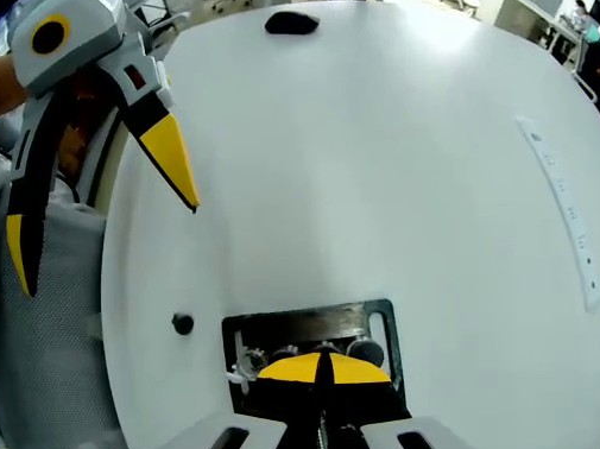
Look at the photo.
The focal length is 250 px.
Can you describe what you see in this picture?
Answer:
Two grippers with black and yellow fingertips are over a white table, one of them above a dark rectangular metal part with round pieces in it, with a small dark round piece nearby, a black object at the far end and a white strip on the right.
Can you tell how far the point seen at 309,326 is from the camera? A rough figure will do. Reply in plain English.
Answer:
Relative to the camera, the point seen at 309,326 sits at a depth of 145mm.
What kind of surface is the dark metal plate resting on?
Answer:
A smooth white tabletop
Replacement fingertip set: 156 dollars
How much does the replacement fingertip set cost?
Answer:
The replacement fingertip set costs 156 dollars.
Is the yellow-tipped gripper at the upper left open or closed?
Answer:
Open, fingers spread apart
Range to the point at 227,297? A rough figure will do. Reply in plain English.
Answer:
The point at 227,297 is at a depth of 200mm.
